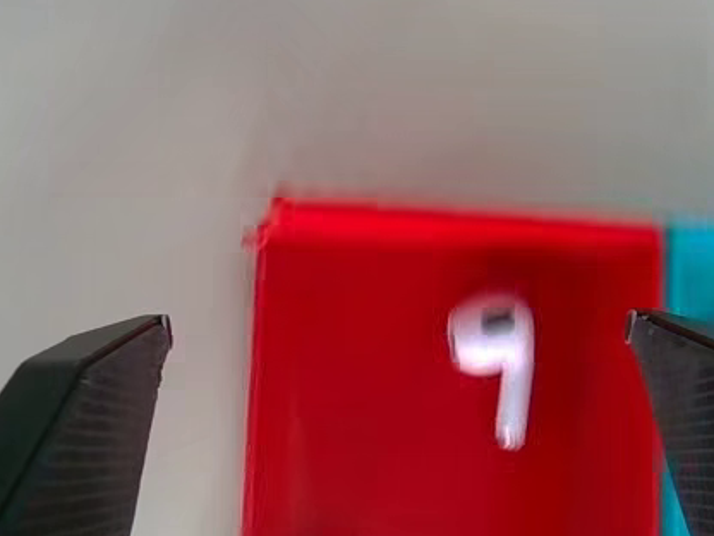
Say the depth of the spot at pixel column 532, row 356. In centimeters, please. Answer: approx. 16.4 centimeters
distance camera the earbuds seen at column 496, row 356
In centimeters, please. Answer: approx. 15.2 centimeters
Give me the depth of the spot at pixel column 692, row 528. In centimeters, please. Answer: approx. 8.3 centimeters
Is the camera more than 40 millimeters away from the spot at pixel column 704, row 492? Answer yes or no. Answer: yes
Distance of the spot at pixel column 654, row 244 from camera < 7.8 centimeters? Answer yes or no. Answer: no
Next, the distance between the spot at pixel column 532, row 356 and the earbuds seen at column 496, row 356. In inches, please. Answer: approx. 0.6 inches
